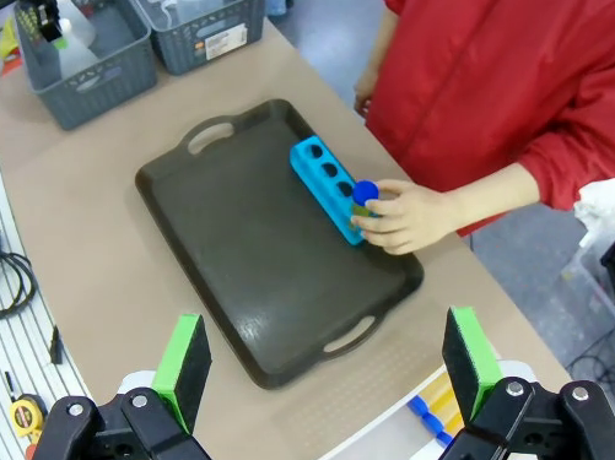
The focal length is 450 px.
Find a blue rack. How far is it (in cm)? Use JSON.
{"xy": [332, 185], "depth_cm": 63.6}
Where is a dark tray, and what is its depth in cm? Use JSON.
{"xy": [285, 287], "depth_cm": 62.1}
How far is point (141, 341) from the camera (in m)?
0.570
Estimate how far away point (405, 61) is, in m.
0.655
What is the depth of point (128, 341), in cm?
56.8
